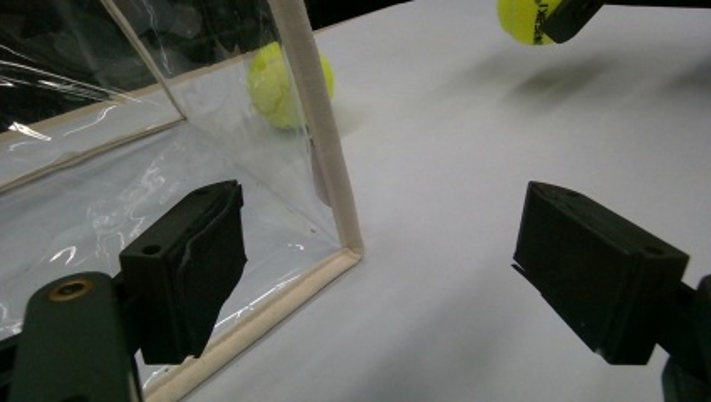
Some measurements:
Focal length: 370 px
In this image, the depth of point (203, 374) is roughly 14.4 centimetres.
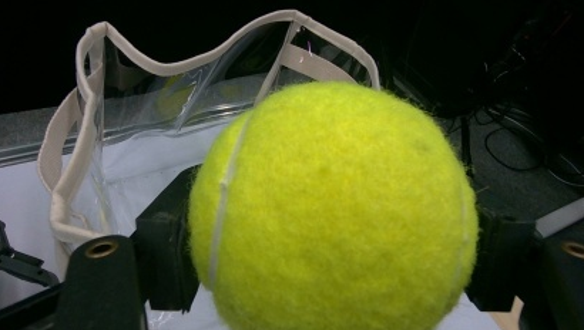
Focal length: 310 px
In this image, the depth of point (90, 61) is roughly 24.3 centimetres.
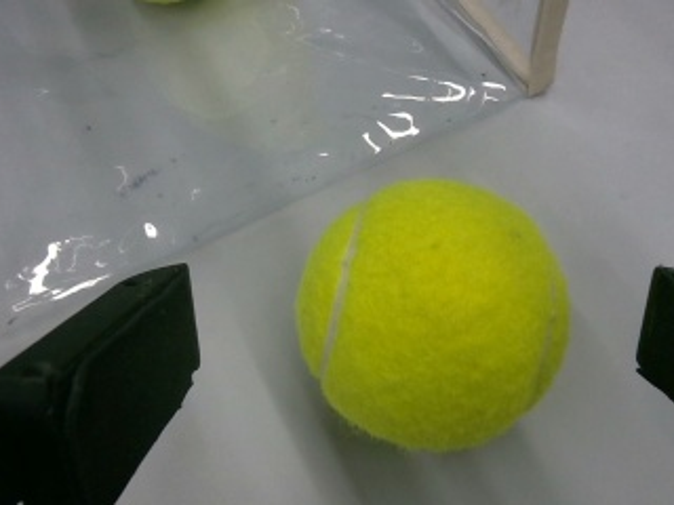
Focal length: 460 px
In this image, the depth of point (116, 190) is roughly 17.8 centimetres.
